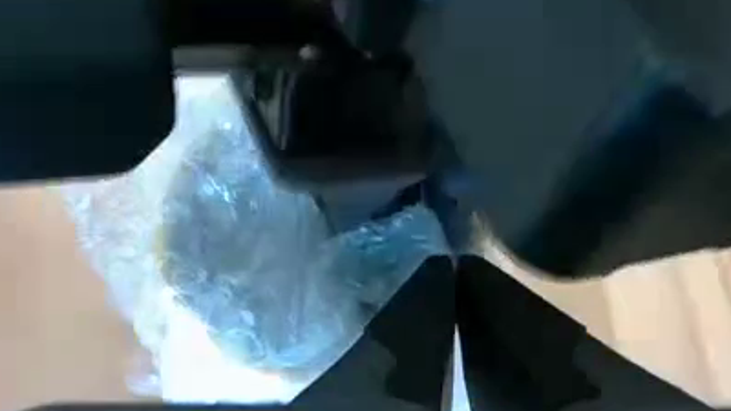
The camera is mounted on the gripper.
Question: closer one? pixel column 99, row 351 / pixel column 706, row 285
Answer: Comparing pixel column 99, row 351 with pixel column 706, row 285, the nearer to the camera is pixel column 99, row 351.

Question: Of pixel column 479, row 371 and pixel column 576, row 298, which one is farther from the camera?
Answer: Of pixel column 576, row 298 and pixel column 479, row 371, the one farther from the camera is pixel column 576, row 298.

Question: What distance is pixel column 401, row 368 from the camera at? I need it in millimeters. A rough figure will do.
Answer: Pixel column 401, row 368 lies at roughly 65 mm from the camera.

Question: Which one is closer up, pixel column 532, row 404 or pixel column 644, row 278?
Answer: Looking at pixel column 532, row 404 and pixel column 644, row 278, the camera sits closer to pixel column 532, row 404.

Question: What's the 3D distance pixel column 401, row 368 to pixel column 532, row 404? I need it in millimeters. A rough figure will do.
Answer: The distance separating pixel column 401, row 368 and pixel column 532, row 404 is roughly 15 mm.

